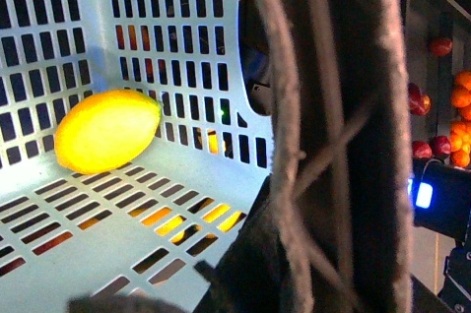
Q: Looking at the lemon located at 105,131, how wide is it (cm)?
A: 8.0 centimetres
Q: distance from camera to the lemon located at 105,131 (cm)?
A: I'd say 30.5 centimetres.
